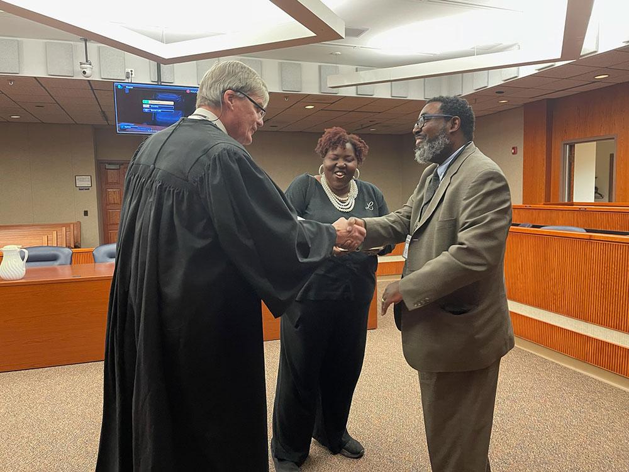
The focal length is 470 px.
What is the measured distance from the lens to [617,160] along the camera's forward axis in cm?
770

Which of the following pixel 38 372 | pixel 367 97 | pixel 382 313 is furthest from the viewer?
pixel 367 97

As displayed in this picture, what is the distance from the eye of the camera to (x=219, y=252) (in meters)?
1.43

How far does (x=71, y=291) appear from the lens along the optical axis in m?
3.62

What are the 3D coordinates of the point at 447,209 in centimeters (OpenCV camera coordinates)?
(46, -9, 161)

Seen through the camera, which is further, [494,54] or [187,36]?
[187,36]

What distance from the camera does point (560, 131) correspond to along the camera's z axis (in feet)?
28.1

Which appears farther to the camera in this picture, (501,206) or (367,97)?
(367,97)

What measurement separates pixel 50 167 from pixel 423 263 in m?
10.1

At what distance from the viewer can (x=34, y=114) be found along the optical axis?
859 cm

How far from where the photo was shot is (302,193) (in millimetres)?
2340

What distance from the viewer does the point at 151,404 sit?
138 cm

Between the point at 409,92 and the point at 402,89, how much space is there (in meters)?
0.15

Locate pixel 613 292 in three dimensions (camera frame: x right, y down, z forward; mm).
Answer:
(2090, 393, 3266)

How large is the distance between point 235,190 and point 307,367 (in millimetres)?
1103

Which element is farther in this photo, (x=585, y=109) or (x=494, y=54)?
(x=585, y=109)

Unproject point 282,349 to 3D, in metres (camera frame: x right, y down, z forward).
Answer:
(-0.16, 0.56, 2.29)

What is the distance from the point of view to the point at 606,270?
130 inches

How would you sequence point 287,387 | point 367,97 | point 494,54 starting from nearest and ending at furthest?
point 287,387 < point 494,54 < point 367,97

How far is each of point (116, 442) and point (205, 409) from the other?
0.41 m

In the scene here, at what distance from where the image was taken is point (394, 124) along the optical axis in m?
10.9

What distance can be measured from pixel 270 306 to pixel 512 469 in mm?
1608

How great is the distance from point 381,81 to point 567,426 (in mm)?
4595
